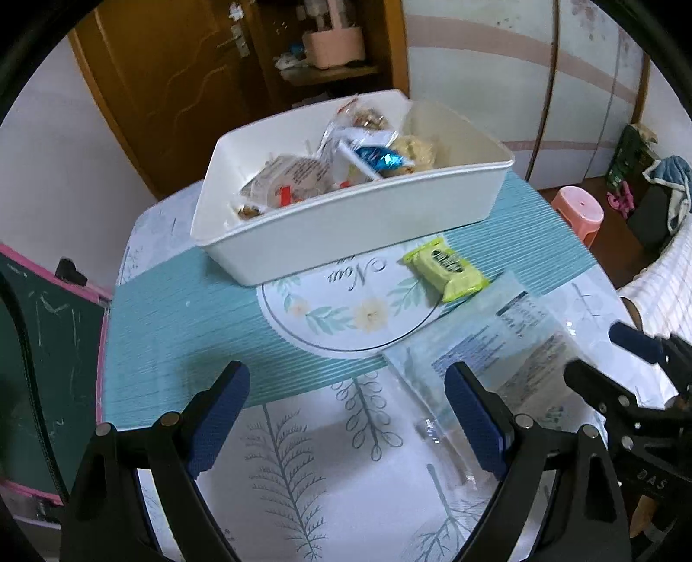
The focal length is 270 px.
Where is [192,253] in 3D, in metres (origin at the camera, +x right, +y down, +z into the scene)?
(-0.206, -0.055, 0.318)

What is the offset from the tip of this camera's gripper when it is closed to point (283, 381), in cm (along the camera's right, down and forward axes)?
(-5.1, 4.0, 8.3)

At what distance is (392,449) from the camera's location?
0.566 feet

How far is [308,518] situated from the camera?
150mm

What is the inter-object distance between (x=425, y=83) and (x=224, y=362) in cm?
92.4

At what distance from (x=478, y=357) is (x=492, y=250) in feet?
0.44

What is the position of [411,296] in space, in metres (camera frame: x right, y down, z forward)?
(0.061, 0.003, 0.237)

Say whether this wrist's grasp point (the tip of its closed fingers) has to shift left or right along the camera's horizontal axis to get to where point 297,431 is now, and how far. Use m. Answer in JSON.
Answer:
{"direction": "left", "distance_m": 0.037}

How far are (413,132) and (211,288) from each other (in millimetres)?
381

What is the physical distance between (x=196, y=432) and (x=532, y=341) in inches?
8.36

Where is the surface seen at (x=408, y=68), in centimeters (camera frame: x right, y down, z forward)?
(19.6, -68.0, 57.2)

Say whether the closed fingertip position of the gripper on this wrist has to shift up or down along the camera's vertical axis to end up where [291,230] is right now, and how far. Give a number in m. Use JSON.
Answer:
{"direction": "up", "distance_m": 0.086}

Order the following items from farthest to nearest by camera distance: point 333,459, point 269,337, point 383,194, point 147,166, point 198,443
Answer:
point 147,166, point 269,337, point 383,194, point 333,459, point 198,443

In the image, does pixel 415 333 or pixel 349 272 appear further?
pixel 349 272

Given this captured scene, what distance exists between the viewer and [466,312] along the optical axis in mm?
193

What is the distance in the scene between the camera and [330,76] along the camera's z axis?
61.3cm

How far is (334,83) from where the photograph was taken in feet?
3.29

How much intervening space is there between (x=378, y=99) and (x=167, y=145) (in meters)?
1.33

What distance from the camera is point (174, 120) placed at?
0.94 meters

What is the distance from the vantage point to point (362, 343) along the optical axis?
221 mm

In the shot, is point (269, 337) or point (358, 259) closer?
point (269, 337)

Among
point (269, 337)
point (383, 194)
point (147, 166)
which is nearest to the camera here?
point (383, 194)

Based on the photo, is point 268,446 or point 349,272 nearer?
point 268,446

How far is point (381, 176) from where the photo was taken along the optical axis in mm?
256

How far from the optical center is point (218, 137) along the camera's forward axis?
3.705 ft

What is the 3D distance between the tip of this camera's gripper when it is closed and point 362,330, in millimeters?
98

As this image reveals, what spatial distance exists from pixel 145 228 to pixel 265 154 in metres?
0.27
